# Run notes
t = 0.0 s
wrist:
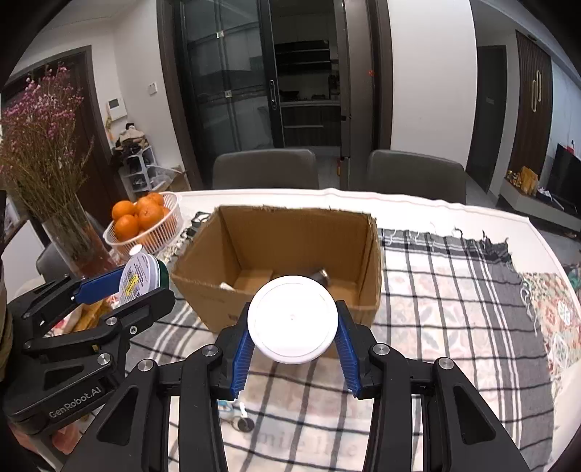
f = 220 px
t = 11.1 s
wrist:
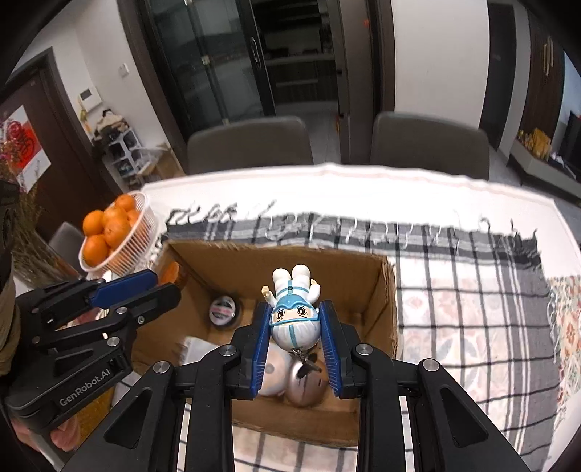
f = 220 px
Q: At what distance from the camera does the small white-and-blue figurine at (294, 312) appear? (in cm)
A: 10.5 centimetres.
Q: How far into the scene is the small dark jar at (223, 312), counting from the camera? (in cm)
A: 29.5 centimetres.
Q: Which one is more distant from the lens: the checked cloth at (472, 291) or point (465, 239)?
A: Point (465, 239).
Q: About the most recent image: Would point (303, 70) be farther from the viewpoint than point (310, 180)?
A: Yes.
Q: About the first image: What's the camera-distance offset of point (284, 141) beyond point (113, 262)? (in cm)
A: 101.1 centimetres.
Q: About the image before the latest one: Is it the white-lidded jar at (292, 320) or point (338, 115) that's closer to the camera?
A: The white-lidded jar at (292, 320).
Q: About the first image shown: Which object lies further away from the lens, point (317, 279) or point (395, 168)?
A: Point (395, 168).
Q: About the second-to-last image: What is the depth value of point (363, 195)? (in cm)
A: 62.2 centimetres.
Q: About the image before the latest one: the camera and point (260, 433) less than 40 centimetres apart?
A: Yes.
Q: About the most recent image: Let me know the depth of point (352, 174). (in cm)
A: 48.1 centimetres.
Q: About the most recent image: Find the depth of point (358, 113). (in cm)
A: 125.8 centimetres.
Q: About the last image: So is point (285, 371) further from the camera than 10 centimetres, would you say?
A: Yes.
